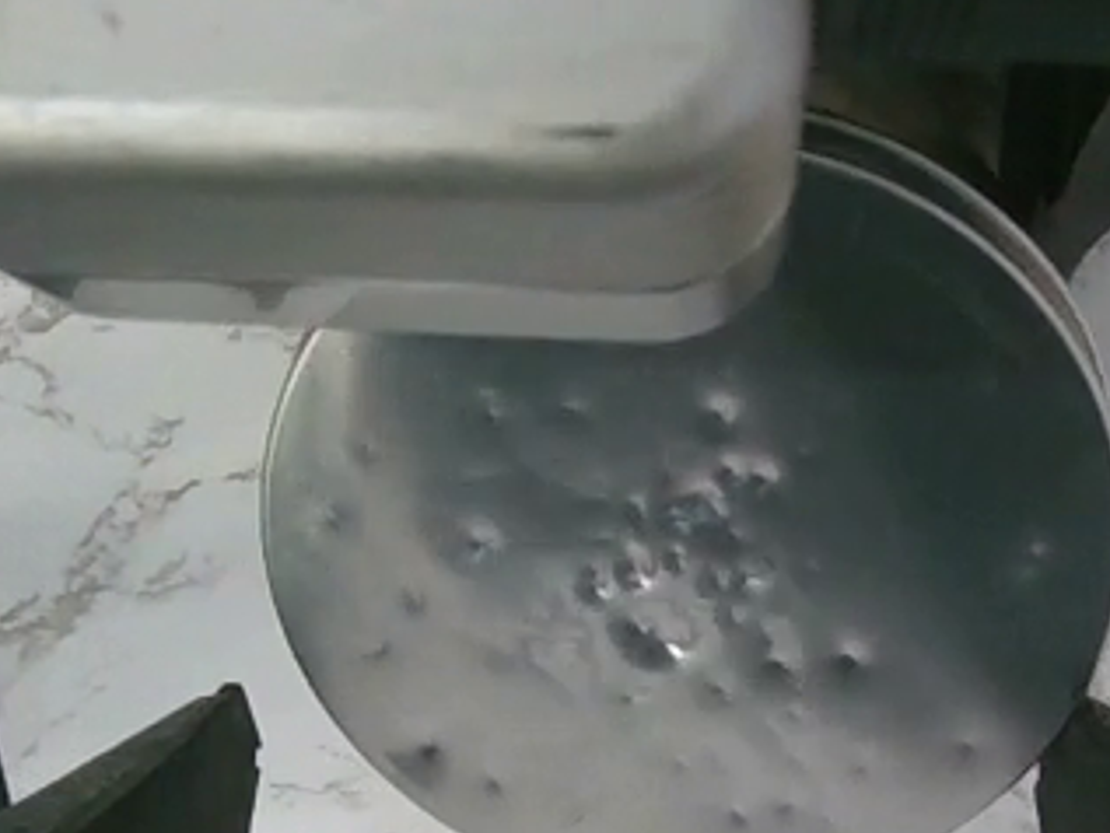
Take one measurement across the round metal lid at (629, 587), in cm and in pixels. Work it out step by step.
Actual size ≈ 8.1 cm
Opposite edges: (335, 713), (1099, 388)
Size in the image = √((1099 - 335)² + (713 - 388)²) = 830 px
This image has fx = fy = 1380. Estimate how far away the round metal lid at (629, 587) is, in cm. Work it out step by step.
Depth = focal length × actual size / size in the image = 1380 × 8.1 / 830 = 13.5 cm
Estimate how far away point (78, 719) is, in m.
0.274
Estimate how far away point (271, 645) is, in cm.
26.2
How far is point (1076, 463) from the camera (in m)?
0.123
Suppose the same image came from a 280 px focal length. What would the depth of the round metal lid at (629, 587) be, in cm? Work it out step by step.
Depth = focal length × actual size / size in the image = 280 × 8.1 / 830 = 2.7 cm
